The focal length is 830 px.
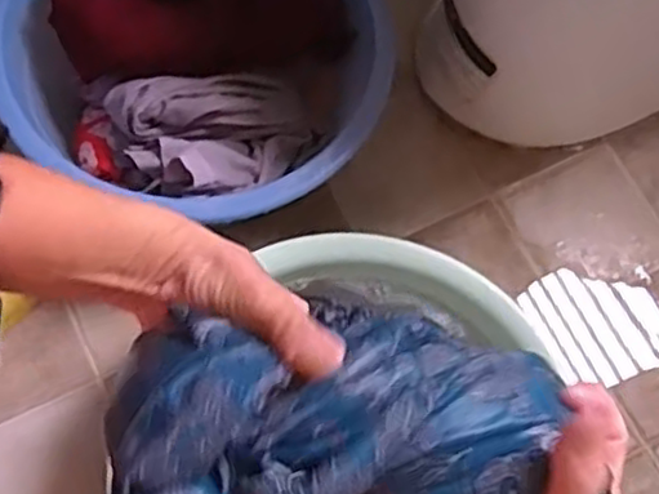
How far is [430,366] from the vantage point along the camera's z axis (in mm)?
324

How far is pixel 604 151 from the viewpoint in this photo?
3.045 ft

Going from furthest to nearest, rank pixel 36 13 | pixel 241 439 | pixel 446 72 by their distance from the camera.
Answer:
pixel 446 72 → pixel 36 13 → pixel 241 439

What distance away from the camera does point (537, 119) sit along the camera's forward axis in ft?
2.958

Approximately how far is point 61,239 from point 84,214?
0.047 feet

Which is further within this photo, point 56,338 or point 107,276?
point 56,338

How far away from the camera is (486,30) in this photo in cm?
82.9

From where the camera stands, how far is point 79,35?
0.751m

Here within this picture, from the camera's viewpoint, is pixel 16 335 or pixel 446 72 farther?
pixel 446 72

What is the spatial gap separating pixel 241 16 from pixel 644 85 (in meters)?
0.424

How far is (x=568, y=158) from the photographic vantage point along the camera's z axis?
0.924 m

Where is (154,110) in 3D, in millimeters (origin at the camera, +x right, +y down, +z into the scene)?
(-157, -122, 742)

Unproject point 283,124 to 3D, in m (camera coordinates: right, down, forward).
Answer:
(-0.043, -0.112, 0.766)

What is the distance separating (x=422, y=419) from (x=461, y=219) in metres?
0.604

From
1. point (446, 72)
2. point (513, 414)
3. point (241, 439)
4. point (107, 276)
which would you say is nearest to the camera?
point (241, 439)

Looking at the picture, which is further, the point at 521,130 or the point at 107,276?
the point at 521,130

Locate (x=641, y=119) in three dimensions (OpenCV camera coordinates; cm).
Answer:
(34.6, -14.1, 93.9)

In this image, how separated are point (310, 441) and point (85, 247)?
134 millimetres

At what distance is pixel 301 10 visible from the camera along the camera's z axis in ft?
2.568

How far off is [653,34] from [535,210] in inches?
8.16

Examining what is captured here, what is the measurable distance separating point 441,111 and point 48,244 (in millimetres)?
644

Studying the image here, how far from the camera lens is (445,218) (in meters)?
0.898

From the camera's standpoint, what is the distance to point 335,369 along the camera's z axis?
30.4 centimetres
